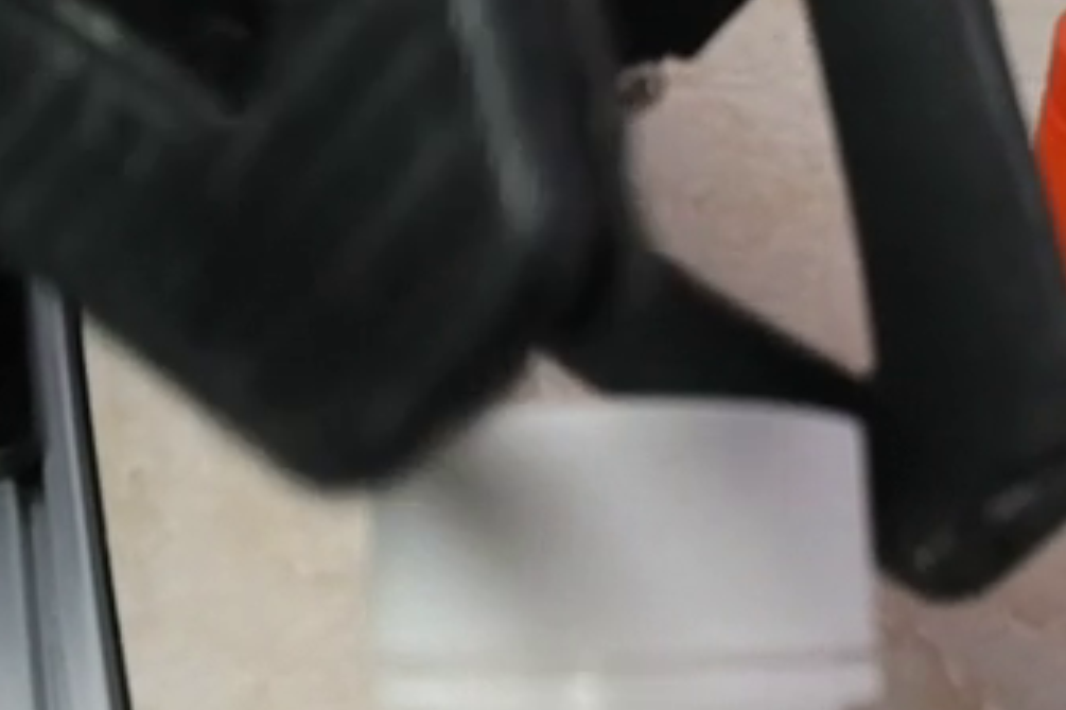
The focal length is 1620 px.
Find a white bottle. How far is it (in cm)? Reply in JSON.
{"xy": [638, 695], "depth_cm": 7.5}
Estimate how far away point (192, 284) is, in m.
0.060
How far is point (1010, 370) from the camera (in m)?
0.097
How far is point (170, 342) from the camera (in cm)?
6.1
